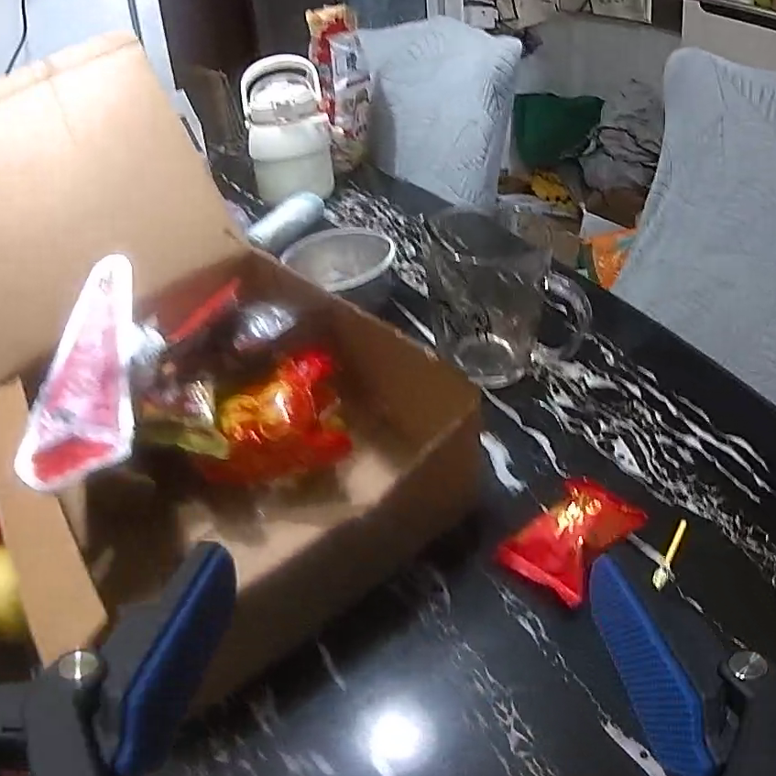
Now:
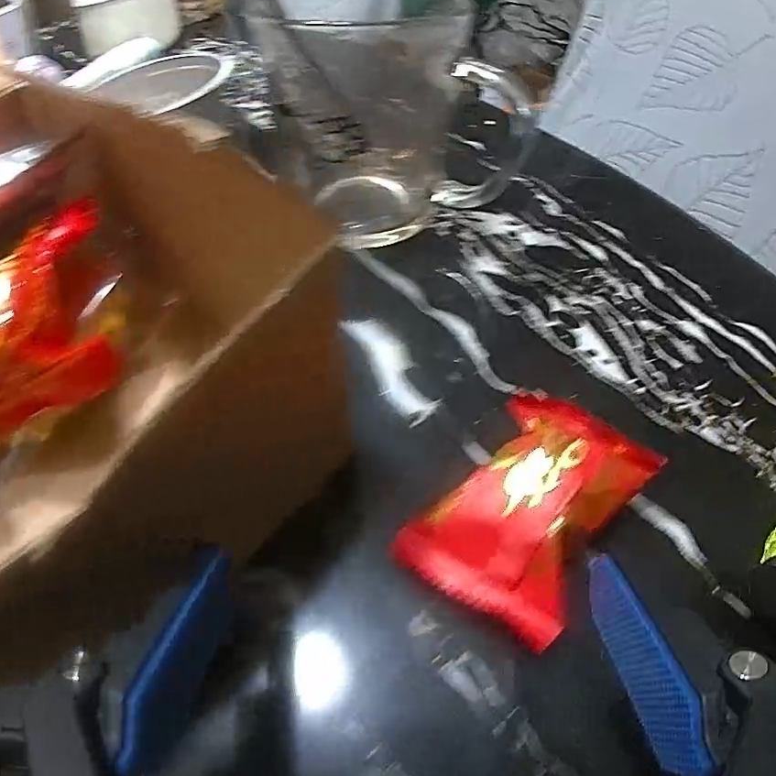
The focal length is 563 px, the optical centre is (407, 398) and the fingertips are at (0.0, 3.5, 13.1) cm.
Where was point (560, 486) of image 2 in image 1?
[584, 523]
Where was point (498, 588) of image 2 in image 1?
[549, 575]
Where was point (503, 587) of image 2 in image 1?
[552, 575]
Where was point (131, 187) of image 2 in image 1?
[356, 349]
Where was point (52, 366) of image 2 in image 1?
[312, 445]
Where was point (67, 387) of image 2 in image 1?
[316, 457]
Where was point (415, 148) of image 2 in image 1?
[521, 317]
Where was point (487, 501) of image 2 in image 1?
[546, 531]
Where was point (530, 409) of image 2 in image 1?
[575, 485]
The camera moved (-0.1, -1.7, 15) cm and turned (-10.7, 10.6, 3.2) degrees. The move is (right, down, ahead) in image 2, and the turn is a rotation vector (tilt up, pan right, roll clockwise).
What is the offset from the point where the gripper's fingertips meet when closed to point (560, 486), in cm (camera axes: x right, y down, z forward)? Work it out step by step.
Match in image 1: (584, 523)
Lens distortion: too large to triangulate
Estimated depth ≈ 14.8 cm
Right of the camera ≈ 4.2 cm
Down from the camera ≈ 2.4 cm
From the fingertips = (right, down, depth) - fingertips = (4.2, 2.4, 14.8) - (0.0, 3.5, 13.1) = (4.2, -1.1, 1.7) cm
Between the fingers? no
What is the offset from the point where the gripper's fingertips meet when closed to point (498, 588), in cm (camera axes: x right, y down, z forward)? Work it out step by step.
Match in image 1: (549, 575)
Lens distortion: small
With the camera's turn undone = (549, 575) rotated by (10.7, -10.6, -3.2) degrees = (445, 456)
Shift in y = 456 - 588 = -132 px
Pixels from centre = 456 - 398 = 58 px
Depth = (focal length × move down - pixels from centre × move ahead) / shift = (563 × (-1.7) - 58 × 15) / (-132) = (-957.1 - 870) / (-132) = -1827.1 / (-132) = 13.8 cm
Right of the camera ≈ 2.4 cm
Down from the camera ≈ 4.9 cm
From the fingertips = (right, down, depth) - fingertips = (2.4, 4.9, 13.8) - (0.0, 3.5, 13.1) = (2.4, 1.4, 0.7) cm
Between the fingers? maybe
